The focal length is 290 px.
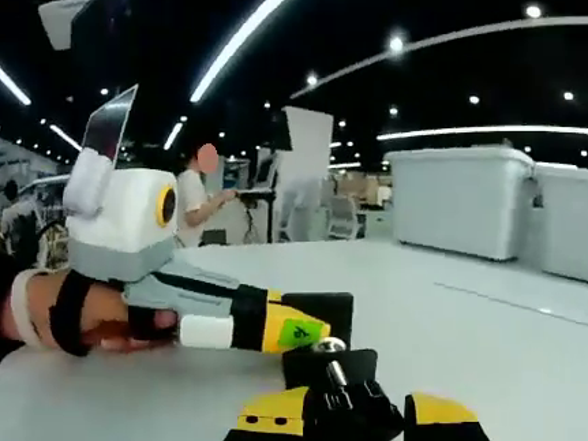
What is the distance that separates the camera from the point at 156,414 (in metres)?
0.119

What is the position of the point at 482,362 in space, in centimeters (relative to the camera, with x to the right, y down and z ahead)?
(14.1, 10.9, 16.6)

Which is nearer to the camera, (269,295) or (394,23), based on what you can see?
(269,295)

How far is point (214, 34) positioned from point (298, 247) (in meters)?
3.287

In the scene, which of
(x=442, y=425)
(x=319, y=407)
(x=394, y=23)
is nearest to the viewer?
(x=442, y=425)

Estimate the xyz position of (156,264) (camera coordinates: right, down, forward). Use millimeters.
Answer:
(-93, 25, 174)

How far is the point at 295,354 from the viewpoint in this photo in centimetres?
14.6

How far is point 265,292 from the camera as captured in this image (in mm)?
199

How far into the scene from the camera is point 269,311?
0.167m

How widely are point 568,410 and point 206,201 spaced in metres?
1.705

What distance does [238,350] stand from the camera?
201mm

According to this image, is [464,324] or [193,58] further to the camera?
[193,58]

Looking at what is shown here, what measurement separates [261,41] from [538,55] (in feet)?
11.229

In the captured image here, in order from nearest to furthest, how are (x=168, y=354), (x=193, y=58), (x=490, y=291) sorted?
(x=168, y=354) < (x=490, y=291) < (x=193, y=58)

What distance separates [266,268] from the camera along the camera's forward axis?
468 mm

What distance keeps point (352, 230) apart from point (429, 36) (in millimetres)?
2504

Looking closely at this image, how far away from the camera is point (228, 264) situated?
48.5cm

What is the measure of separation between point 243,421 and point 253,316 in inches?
3.45

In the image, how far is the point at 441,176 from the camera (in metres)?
0.693

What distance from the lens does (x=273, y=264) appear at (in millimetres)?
504

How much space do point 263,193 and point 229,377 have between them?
173.0 centimetres

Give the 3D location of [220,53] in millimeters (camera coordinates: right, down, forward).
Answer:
(-986, -1986, 2971)

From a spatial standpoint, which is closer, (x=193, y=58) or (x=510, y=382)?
(x=510, y=382)
